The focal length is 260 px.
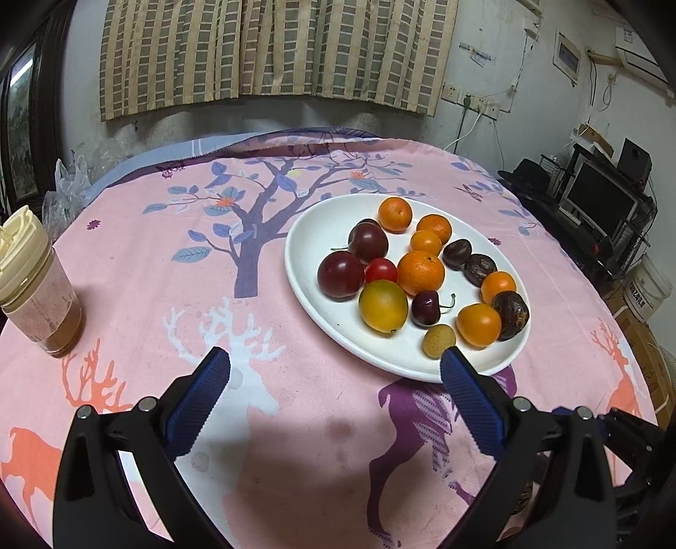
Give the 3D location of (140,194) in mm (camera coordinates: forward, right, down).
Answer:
(322, -318, -137)

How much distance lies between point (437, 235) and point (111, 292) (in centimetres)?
36.4

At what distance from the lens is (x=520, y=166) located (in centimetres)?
94.8

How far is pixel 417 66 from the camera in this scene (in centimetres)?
70.2

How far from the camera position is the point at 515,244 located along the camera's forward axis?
352 millimetres

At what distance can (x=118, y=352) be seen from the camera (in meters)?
0.154

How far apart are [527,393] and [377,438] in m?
0.152

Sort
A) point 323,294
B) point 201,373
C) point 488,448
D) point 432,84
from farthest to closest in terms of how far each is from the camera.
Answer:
point 432,84, point 323,294, point 201,373, point 488,448

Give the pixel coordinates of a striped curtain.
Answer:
[270,51]

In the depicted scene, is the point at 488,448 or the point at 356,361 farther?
the point at 356,361

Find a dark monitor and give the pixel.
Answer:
(600, 199)

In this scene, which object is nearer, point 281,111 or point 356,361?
point 356,361

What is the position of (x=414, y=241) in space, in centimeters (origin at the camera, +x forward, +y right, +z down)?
(26.6, 8.5, -3.8)

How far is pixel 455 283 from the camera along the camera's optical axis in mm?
264

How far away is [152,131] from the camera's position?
80.0cm

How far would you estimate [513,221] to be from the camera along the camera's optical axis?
0.407 metres

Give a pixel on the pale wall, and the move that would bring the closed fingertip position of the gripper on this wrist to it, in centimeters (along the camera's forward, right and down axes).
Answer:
(498, 85), offset (66.9, 79.2, -96.5)

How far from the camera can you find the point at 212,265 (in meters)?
0.242

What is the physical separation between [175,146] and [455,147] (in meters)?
1.149

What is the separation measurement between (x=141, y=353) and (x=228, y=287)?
101mm
